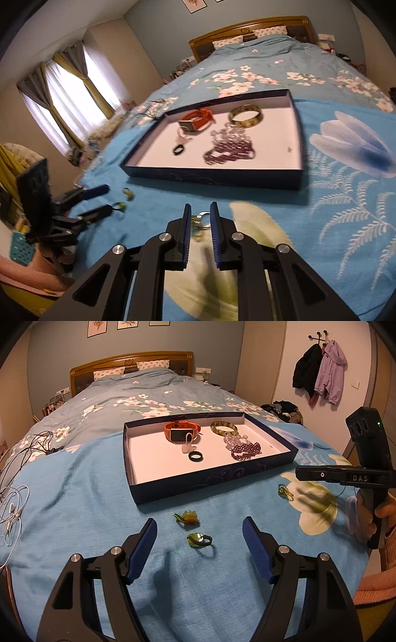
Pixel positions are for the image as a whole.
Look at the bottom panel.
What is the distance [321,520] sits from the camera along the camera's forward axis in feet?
0.556

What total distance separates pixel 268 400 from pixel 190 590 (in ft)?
7.525

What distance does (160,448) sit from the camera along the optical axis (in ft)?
0.840

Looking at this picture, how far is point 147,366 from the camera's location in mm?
1461

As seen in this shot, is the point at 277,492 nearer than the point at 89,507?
No

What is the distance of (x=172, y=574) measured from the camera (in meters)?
0.115

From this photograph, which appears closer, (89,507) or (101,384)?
(89,507)

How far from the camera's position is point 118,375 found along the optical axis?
1.351 metres

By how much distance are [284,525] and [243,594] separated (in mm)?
99

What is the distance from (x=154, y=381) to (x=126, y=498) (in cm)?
161.6

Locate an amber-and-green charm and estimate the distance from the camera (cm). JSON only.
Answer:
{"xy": [189, 517], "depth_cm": 15.0}

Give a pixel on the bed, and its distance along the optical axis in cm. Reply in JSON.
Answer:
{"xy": [82, 508], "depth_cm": 14.8}

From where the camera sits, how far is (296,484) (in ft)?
0.727

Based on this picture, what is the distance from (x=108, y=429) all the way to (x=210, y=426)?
34.1 cm

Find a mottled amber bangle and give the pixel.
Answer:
[224, 428]

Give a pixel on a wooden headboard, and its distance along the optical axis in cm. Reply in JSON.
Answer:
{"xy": [131, 361], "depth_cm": 142.7}

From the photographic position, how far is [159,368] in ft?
4.884

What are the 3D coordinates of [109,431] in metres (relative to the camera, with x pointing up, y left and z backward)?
(0.158, 0.292, -0.413)

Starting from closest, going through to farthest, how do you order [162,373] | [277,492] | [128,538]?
[128,538], [277,492], [162,373]

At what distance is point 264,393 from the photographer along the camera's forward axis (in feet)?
5.901

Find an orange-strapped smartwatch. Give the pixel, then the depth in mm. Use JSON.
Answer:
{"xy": [182, 432], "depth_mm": 263}

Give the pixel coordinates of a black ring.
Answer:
(196, 456)

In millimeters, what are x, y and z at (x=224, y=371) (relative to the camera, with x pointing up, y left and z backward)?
(1842, -426, -2077)
